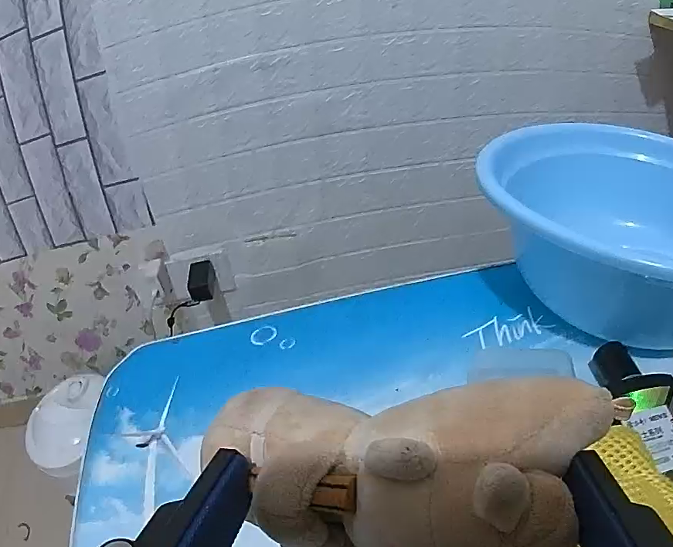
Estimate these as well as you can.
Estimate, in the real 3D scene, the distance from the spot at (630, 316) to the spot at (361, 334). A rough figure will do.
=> I'd say 0.18 metres.
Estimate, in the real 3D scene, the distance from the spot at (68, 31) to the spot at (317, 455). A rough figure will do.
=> I'd say 0.76 metres.
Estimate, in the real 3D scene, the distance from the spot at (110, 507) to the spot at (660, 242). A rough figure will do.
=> I'd say 0.49 metres.
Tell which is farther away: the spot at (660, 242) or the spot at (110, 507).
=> The spot at (660, 242) is the more distant one.
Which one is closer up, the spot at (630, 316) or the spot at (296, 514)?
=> The spot at (296, 514) is in front.
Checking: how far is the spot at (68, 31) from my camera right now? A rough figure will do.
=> Roughly 0.58 metres from the viewpoint.
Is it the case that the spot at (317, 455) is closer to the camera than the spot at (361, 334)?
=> Yep
